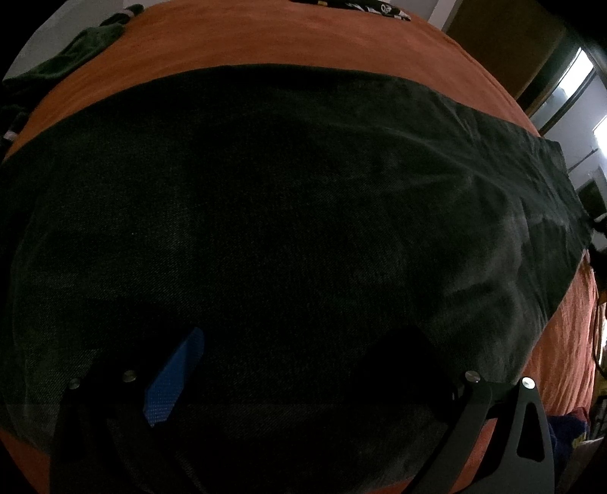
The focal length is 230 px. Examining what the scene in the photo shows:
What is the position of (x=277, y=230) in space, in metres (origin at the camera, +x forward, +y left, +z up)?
(0.126, 0.013, 0.015)

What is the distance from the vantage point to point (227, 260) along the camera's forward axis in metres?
0.118

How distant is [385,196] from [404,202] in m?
0.016

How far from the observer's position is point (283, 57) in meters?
0.183

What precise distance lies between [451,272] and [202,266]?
0.157m

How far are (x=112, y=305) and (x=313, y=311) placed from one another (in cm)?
11.3

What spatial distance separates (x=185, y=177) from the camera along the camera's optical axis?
12.6cm

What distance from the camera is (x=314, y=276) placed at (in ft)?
0.404

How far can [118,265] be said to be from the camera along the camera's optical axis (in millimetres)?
103

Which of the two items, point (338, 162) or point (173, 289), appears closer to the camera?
point (173, 289)

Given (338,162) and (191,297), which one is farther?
(338,162)

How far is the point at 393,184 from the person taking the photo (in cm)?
15.3

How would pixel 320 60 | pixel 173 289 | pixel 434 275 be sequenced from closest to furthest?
1. pixel 173 289
2. pixel 434 275
3. pixel 320 60

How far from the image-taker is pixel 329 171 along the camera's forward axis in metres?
0.144

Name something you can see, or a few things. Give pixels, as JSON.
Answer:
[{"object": "orange blanket", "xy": [266, 42]}]

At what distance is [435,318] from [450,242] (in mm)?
58

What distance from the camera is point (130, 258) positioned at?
106mm

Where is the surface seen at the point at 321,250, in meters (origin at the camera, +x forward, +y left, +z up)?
(0.127, -0.011, 0.004)
